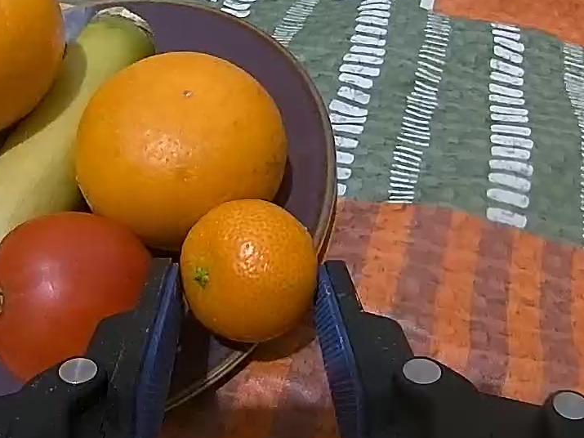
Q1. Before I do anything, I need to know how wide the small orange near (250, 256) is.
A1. 0.031 m.

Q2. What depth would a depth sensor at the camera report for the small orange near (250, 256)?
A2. 0.108 m.

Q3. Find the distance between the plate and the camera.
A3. 0.215 m.

